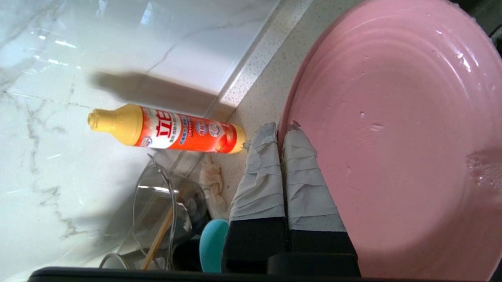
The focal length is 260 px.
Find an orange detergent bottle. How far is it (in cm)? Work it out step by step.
Position in the image: (164, 129)
Opposite edges: (87, 120), (245, 138)
Span in pixels = √((245 - 87)² + (138 - 120)²) = 159 px
Actual span ≈ 23.8 cm
Distance = focal length · actual span / span in pixels = 260 · 23.8 / 159 = 38.9 cm
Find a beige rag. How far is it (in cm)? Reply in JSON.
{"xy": [211, 180], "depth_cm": 49.5}
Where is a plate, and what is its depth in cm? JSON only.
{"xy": [392, 137], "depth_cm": 18.1}
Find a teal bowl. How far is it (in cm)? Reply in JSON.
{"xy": [213, 243], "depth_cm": 44.3}
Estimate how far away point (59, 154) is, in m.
0.393
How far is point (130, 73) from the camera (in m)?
0.369
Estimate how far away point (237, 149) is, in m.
0.460
